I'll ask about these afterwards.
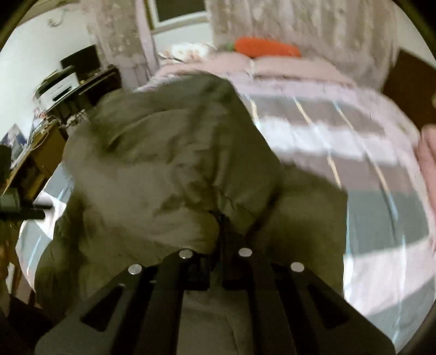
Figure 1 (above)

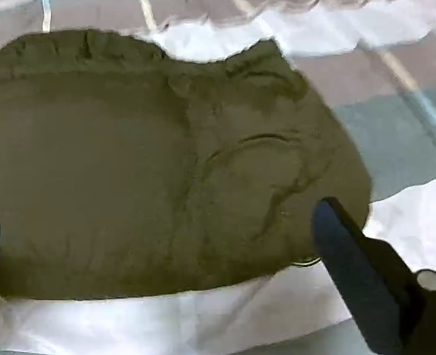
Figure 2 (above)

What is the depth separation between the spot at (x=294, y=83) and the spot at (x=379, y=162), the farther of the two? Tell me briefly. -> 8.2 cm behind.
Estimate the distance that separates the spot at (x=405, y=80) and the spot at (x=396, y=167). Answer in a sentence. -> I get 17.6 cm.
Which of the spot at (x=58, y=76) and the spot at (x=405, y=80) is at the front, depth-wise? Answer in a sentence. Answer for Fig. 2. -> The spot at (x=58, y=76) is the nearer one.
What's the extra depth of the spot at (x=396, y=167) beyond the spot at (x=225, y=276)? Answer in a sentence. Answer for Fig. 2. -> The spot at (x=396, y=167) is farther by 11.0 cm.
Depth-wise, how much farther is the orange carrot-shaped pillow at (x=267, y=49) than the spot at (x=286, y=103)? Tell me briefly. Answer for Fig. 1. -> Looks like 35.1 cm.
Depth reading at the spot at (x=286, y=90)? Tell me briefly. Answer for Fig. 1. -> Close to 61.8 cm.
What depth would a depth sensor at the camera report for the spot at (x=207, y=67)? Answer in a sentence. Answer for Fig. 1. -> I'd estimate 89.3 cm.
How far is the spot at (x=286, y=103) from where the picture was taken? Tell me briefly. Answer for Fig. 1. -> Approximately 53.0 cm.
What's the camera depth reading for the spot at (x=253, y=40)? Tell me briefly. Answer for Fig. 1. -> Around 89.4 cm.
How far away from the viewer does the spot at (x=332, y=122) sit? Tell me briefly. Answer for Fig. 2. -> 34.4 cm.
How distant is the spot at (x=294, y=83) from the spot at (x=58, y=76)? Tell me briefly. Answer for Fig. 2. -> Approximately 23.5 cm.
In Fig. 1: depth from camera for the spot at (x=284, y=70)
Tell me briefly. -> Somewhere near 75.4 cm.
